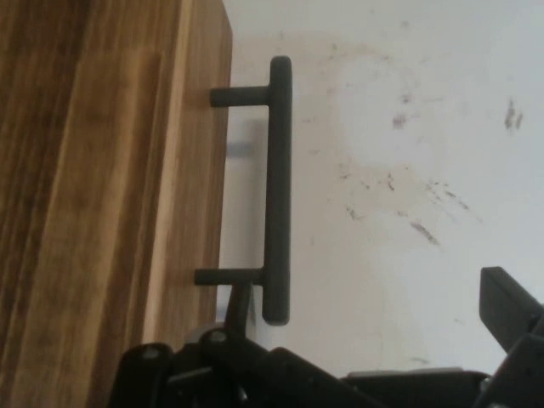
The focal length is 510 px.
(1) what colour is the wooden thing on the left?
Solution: it's brown, with lighter and darker streaks in the grain.
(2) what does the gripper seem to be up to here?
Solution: it looks like it's reaching for the handle on the wooden piece, maybe to pull it open.
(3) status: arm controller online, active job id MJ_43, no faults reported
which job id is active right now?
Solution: the active job id is MJ_43.
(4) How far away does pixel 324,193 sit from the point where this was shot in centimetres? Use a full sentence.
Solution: From the viewpoint of this photo, pixel 324,193 is 38.5 cm away.
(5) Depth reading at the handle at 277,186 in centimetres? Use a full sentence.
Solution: From where the picture was taken, the handle at 277,186 is about 32.6 cm away.
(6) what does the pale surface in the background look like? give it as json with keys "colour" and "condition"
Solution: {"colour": "off-white", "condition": "scuffed and stained"}
